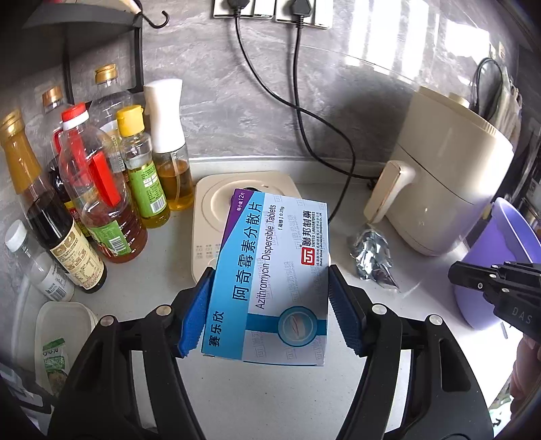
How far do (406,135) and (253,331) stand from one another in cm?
35.2

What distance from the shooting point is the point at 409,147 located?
0.871 feet

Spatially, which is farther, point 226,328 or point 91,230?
point 91,230

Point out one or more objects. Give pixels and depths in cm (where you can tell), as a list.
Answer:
- wrapper [372,254]: 26.1 cm
- white lidded container [61,334]

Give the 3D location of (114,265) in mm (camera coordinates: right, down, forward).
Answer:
(-223, 70, 231)

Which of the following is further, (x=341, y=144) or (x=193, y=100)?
(x=341, y=144)

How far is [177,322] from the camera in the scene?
7.0cm

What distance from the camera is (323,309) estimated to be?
0.102 metres

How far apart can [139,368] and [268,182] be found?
33.0 cm

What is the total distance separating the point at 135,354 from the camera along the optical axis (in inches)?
6.09

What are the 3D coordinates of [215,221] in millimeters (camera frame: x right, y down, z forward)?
(-74, 5, 276)

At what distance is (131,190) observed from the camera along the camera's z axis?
0.240m

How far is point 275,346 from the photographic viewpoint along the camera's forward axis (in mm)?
89

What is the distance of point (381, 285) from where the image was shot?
9.80 inches

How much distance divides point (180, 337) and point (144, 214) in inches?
10.15

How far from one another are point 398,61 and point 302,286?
1.381 feet

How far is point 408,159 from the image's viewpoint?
26.9 cm

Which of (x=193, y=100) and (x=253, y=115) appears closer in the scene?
(x=193, y=100)
